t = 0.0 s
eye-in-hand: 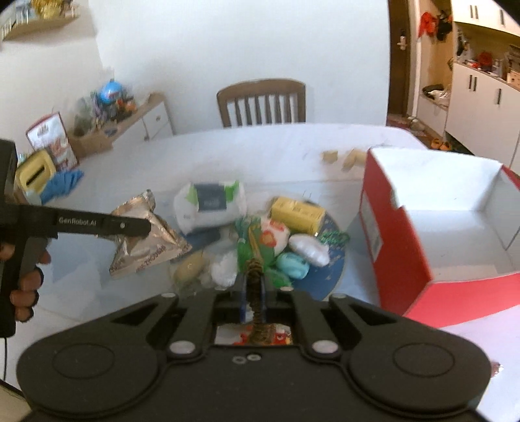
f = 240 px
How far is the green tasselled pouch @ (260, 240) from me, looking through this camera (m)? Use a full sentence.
The green tasselled pouch @ (260, 240) is at a depth of 0.288 meters.

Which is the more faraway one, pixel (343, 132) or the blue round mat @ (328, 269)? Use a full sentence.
As for pixel (343, 132) and the blue round mat @ (328, 269), the farther away is pixel (343, 132).

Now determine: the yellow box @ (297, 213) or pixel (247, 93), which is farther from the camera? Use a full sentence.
Between the yellow box @ (297, 213) and pixel (247, 93), the object deeper in the scene is pixel (247, 93).

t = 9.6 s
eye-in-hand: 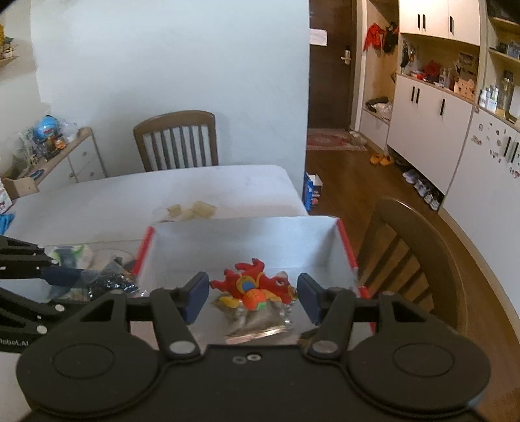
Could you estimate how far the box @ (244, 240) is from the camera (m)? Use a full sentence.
The estimated depth of the box @ (244, 240) from the camera is 0.364 meters.

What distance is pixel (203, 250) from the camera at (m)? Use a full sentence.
From the viewpoint of this photo, pixel (203, 250) is 0.373 meters away.

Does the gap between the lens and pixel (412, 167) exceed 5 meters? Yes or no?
No.

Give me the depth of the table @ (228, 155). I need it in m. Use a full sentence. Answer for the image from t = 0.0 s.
The distance from the camera to the table @ (228, 155) comes out to 0.541 meters.

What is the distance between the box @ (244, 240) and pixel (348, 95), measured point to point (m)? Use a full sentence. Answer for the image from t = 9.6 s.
The vector from the box @ (244, 240) to pixel (348, 95) has a length of 3.027 meters.

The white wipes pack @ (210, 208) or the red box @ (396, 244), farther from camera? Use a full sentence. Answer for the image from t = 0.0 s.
Of the white wipes pack @ (210, 208) and the red box @ (396, 244), the camera is farther from the white wipes pack.

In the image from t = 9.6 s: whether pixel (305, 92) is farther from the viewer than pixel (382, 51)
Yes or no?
No.

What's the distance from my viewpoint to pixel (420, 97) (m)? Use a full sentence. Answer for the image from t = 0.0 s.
The depth of pixel (420, 97) is 2.152 meters.

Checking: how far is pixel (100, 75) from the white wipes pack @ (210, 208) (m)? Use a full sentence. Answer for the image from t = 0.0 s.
Between pixel (100, 75) and the white wipes pack @ (210, 208), the distance is 1.339 meters.

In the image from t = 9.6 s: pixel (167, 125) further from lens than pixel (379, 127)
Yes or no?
No.

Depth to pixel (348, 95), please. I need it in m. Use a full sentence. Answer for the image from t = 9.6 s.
The estimated depth of pixel (348, 95) from the camera is 2.613 meters.

